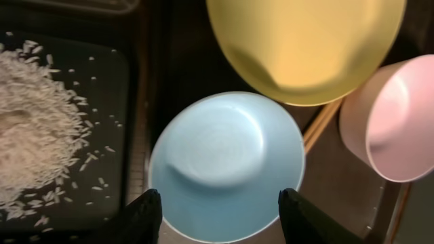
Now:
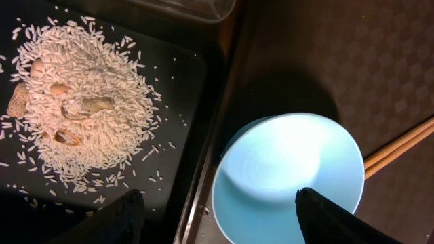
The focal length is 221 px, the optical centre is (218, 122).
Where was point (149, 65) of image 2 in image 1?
[64, 69]
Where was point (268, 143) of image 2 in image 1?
[211, 129]
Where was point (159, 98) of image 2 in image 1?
[84, 102]
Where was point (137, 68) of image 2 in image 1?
[51, 73]
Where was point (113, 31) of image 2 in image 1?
[11, 37]
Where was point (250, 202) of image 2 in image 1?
[205, 191]
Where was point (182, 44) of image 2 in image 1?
[95, 41]
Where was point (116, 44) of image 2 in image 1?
[18, 51]
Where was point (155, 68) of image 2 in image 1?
[72, 70]
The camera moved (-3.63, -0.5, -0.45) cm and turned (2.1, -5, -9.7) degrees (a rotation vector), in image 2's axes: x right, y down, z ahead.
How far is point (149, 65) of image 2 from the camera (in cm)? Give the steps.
Same point in image 1: (64, 69)
Lens distortion: small
With the camera's turn undone = (64, 69) rotated by (-2.1, 5, 9.7) degrees = (102, 58)
Disparity in x = 102 - 149 = -47 px
Pixels from centre = 102 - 218 = -116 px
Depth = (focal length * move right - pixels from centre * move ahead) / disparity = (221 * (-3.63) - (-116) * (-0.45)) / (-47) = (-802.23 - 52.2) / (-47) = -854.43 / (-47) = 18.2 cm
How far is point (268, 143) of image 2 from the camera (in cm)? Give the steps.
Same point in image 1: (211, 129)
Lens distortion: small
With the camera's turn undone = (211, 129) rotated by (-2.1, 5, 9.7) degrees = (228, 137)
Disparity in x = 228 - 268 = -40 px
Pixels from centre = 228 - 218 = 10 px
Depth = (focal length * move right - pixels from centre * move ahead) / disparity = (221 * (-3.63) - 10 * (-0.45)) / (-40) = (-802.23 - (-4.5)) / (-40) = -797.73 / (-40) = 19.9 cm
